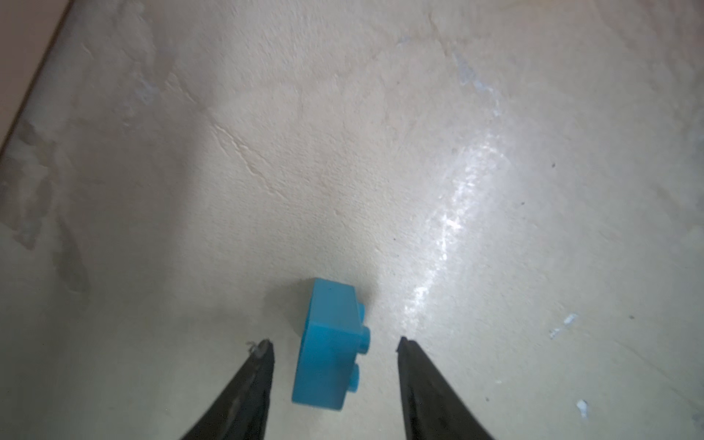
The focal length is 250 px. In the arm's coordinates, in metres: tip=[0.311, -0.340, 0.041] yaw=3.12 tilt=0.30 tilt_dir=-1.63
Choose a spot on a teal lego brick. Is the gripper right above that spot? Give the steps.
Teal lego brick: pixel (327, 351)
Where the gripper would land: (340, 352)
Offset right in the picture: about -0.005 m
Offset up in the picture: about 0.011 m
Picture right, in the arm's axes = (cos(yaw), sin(yaw)) = (cos(3.12), sin(3.12)) = (-1.000, 0.022)
Picture up, in the arm's axes = (-sin(yaw), cos(yaw)) = (-0.022, -1.000)
Move = offset right * picture right + offset up * picture up = -0.005 * (-1.000, 0.022) + 0.011 * (-0.022, -1.000) = (0.005, -0.011) m
Goal = tip + move = (0.311, -0.340) + (0.005, -0.011) = (0.316, -0.351) m
Distance to move = sqrt(0.005^2 + (-0.011)^2) = 0.012 m
Lined up (within 0.02 m)? 0.012 < 0.02, so yes
